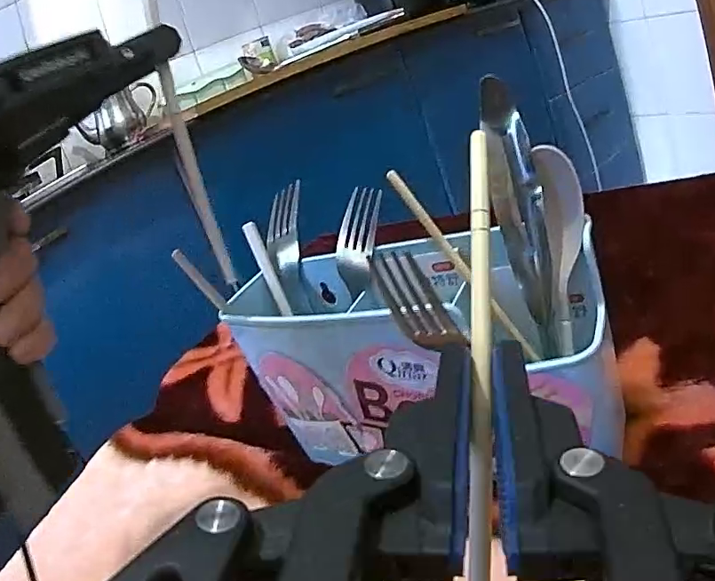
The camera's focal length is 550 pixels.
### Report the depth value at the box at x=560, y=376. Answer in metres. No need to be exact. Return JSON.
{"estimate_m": 0.21}

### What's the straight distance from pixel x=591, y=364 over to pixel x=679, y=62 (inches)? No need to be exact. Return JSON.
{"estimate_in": 56}

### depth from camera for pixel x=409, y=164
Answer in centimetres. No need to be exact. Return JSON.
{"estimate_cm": 101}

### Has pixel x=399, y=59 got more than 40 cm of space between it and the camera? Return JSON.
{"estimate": true}

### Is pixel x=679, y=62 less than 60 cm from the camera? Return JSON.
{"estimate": false}

